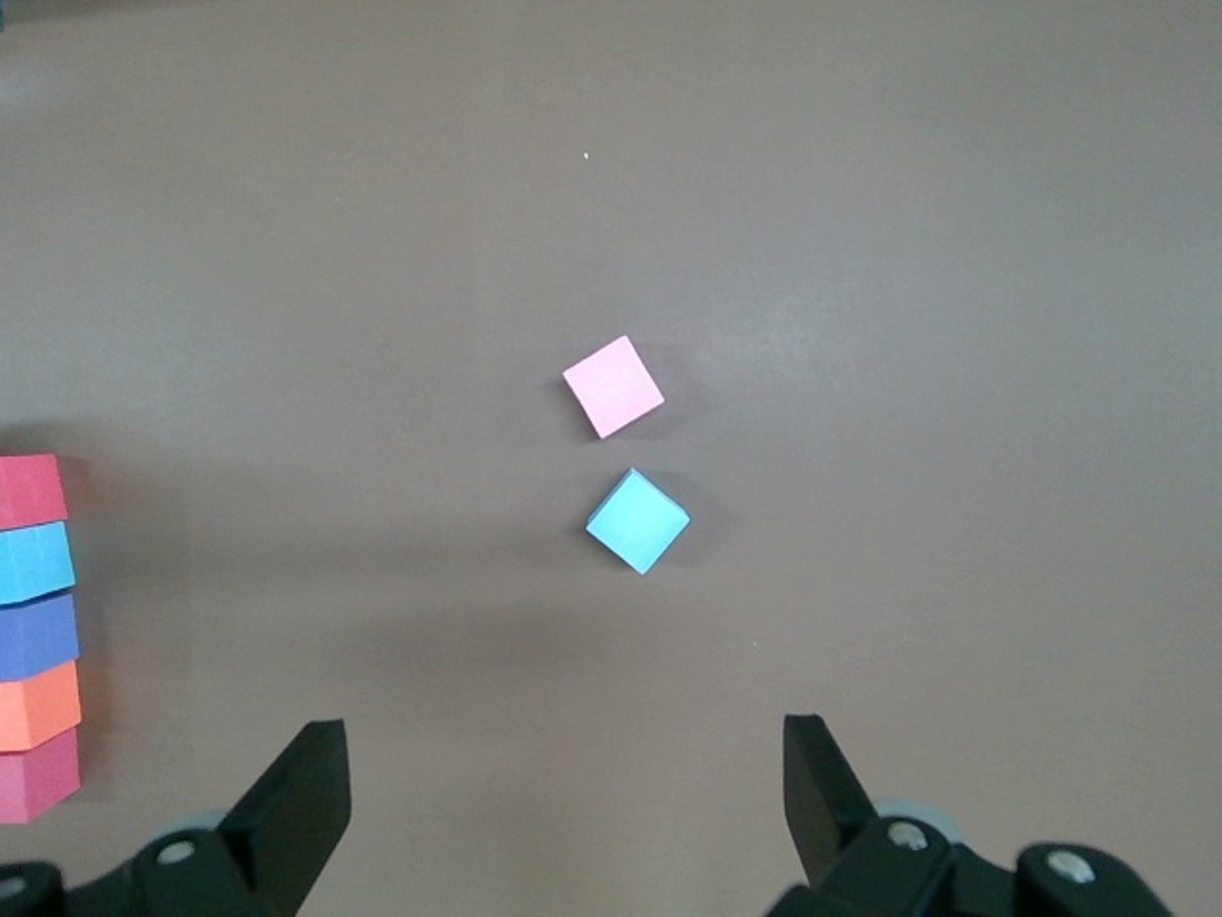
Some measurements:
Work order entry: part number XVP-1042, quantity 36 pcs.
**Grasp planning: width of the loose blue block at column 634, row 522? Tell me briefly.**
Close to 6.3 centimeters.

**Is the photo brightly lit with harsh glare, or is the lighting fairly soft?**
Fairly soft lighting

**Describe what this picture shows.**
A black two-fingered gripper is over a plain grey-brown surface with two separate cubes near the middle, one pink and one light blue, and a row of colourful blocks at the left edge.

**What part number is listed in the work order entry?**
The part number listed is XVP-1042.

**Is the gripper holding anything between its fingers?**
No, it's empty.

